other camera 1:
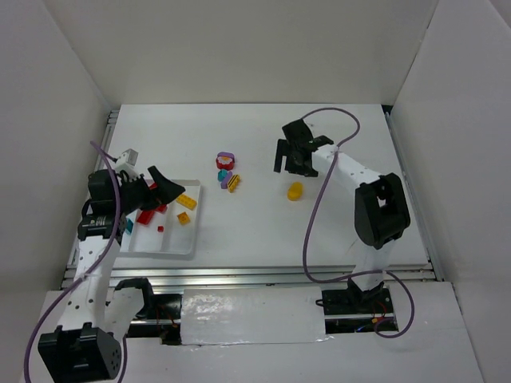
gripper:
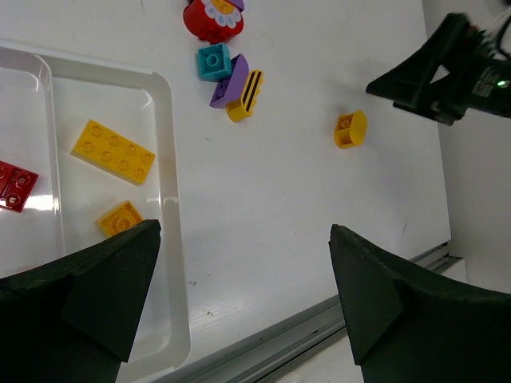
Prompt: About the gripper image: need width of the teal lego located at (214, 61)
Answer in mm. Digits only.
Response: 38

